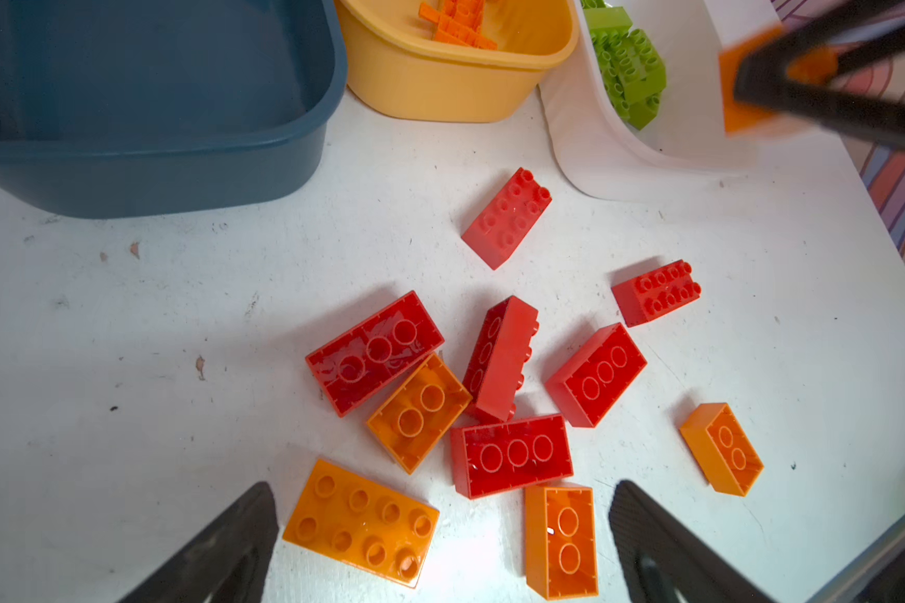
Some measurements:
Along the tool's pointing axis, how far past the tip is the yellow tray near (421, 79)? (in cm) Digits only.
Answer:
17.7
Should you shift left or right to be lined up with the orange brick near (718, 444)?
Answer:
right
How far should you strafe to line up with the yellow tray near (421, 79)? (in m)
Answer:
0.010 left
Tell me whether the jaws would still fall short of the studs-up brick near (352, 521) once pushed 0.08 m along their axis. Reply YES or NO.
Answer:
NO
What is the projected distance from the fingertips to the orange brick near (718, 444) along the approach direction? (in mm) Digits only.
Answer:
110
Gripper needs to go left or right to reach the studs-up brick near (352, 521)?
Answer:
left
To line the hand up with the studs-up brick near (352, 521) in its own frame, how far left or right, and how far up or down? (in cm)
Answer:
3.9 left / 6.3 down
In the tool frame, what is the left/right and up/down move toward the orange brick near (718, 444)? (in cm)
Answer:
19.1 right / 9.9 down
